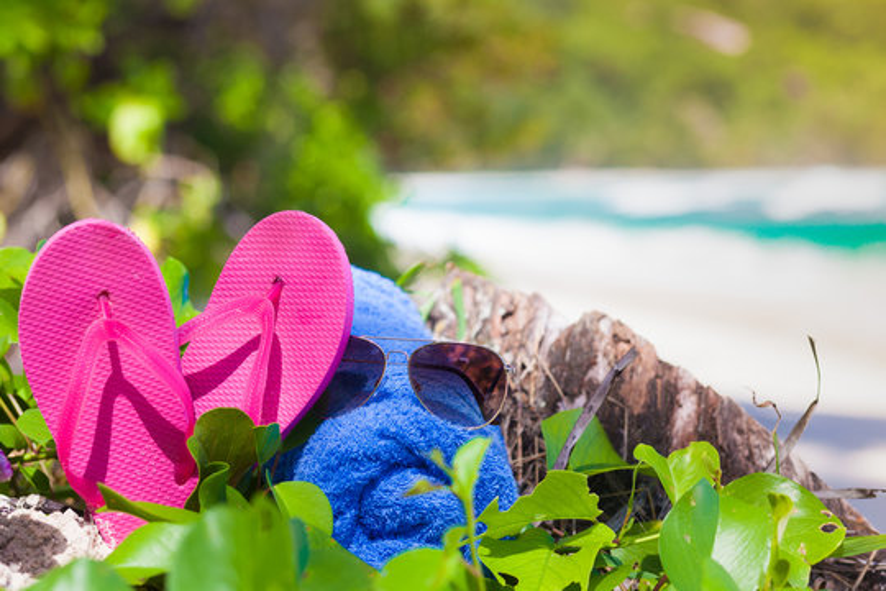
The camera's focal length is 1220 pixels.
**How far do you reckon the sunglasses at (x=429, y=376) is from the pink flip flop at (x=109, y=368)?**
23.0 cm

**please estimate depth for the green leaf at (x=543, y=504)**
74.6 cm

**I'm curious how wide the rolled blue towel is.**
15.3 cm

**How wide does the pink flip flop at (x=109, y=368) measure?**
10.4 cm

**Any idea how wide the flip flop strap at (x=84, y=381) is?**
8.9 cm

